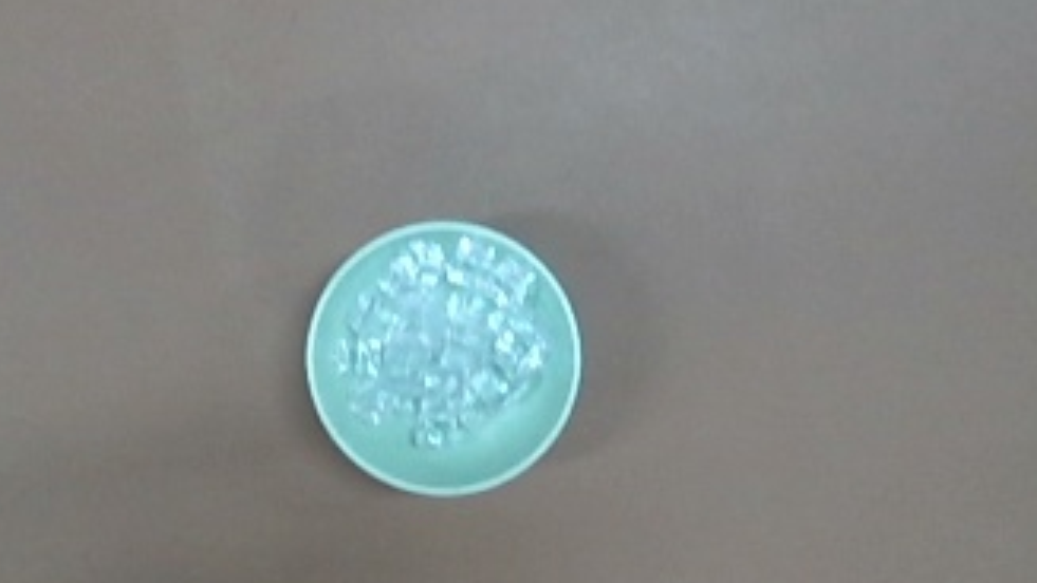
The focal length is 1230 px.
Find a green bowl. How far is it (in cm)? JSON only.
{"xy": [502, 451], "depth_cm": 62.1}
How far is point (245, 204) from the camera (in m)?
0.65
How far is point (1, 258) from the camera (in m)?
0.66
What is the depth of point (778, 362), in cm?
65.0
